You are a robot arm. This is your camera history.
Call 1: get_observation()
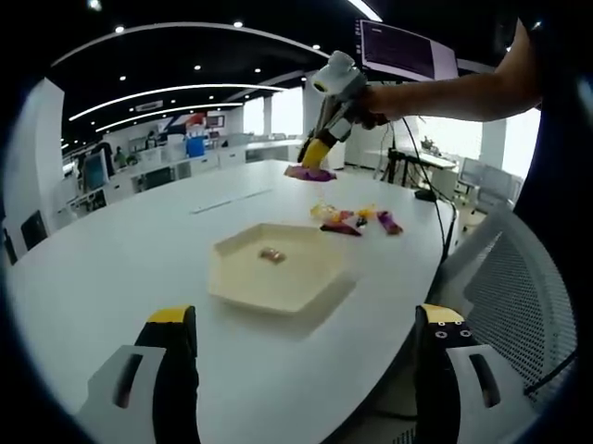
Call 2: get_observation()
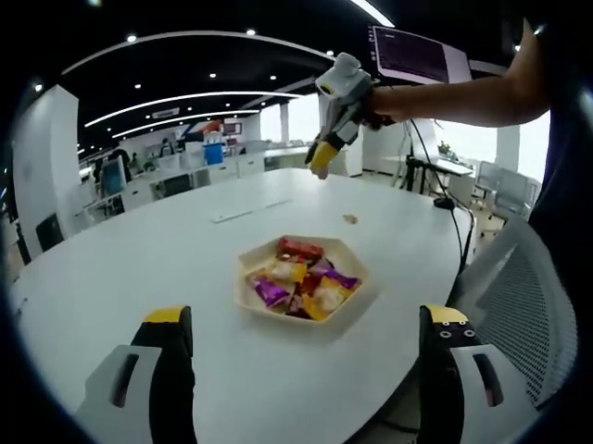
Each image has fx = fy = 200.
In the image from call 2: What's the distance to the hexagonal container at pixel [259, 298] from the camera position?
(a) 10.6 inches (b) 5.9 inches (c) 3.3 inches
(a) 10.6 inches
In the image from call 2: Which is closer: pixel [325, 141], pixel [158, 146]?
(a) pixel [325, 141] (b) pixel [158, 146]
(a) pixel [325, 141]
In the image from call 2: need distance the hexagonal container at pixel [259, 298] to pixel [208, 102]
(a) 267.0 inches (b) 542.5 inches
(a) 267.0 inches
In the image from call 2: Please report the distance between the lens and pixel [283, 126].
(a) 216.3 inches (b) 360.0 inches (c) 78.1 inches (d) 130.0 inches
(a) 216.3 inches
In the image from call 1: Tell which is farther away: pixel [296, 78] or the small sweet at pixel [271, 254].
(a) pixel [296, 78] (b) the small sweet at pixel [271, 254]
(a) pixel [296, 78]
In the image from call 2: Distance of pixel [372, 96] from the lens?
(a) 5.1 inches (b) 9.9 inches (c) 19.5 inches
(b) 9.9 inches
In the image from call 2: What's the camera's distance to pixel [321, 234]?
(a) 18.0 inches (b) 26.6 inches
(a) 18.0 inches
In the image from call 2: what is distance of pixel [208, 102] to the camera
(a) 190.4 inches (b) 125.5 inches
(a) 190.4 inches
